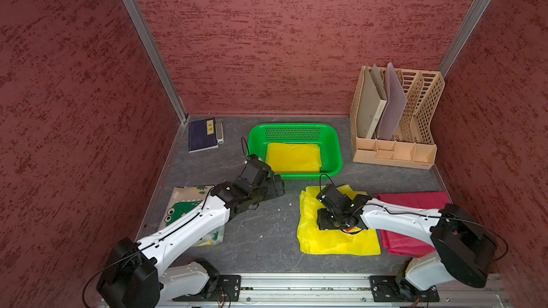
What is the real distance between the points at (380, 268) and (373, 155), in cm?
42.3
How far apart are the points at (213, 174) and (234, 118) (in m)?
0.329
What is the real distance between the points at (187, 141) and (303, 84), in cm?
59.8
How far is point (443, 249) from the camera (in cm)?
44.4
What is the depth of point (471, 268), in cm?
42.6
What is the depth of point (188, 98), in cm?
118.3
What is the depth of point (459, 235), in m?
0.495
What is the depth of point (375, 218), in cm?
57.6
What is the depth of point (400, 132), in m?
1.169
